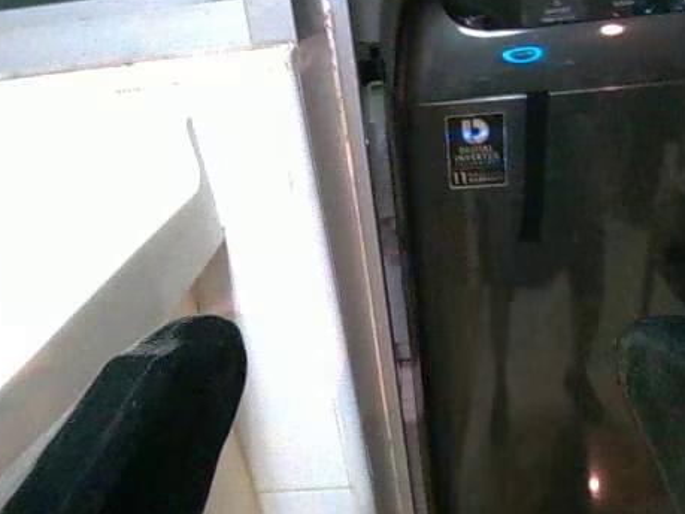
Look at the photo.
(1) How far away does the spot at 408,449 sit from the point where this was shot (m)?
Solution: 0.633
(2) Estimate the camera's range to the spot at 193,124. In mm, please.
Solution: 322
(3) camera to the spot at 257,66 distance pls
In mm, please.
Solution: 314
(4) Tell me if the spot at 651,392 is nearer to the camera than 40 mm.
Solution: No.
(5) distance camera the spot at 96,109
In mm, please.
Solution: 324
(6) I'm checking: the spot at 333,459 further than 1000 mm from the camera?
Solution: No.
